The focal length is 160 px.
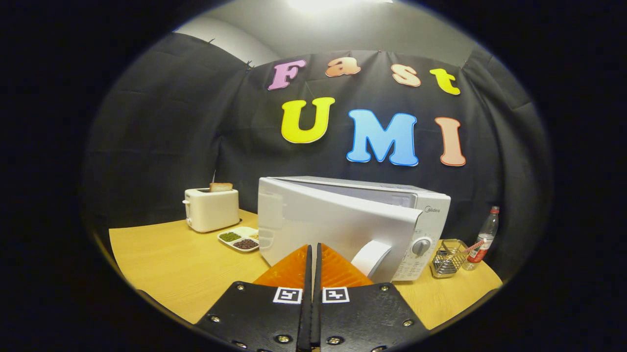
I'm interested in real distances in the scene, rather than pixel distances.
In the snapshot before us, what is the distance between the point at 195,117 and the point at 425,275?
132.7cm

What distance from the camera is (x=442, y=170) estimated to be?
574mm

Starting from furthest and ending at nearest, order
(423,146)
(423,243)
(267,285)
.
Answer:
(423,146) > (423,243) > (267,285)

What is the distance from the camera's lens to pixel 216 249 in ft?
1.086

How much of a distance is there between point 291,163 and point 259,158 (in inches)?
8.13

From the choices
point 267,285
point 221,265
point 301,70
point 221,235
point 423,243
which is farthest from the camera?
point 301,70

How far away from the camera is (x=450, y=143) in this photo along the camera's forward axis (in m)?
0.563

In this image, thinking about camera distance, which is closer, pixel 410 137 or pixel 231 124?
pixel 410 137

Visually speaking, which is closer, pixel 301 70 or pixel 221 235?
pixel 221 235

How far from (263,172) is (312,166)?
0.274 metres

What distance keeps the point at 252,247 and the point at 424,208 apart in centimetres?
41.7

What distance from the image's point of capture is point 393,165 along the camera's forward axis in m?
0.648

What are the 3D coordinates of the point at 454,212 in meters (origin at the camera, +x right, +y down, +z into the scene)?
(0.630, 0.160, 0.533)

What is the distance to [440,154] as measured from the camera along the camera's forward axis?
1.904 ft

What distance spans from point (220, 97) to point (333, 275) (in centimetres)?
125.3

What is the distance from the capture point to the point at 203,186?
2.680 ft

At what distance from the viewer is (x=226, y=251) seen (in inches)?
13.18

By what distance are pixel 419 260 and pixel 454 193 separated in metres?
0.549

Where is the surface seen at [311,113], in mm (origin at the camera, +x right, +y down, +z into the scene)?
(-35, -418, 780)

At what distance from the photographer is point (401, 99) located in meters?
0.646

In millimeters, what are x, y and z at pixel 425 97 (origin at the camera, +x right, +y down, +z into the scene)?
(582, -530, 607)

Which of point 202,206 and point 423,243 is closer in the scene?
point 423,243

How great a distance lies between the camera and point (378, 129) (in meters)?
0.671
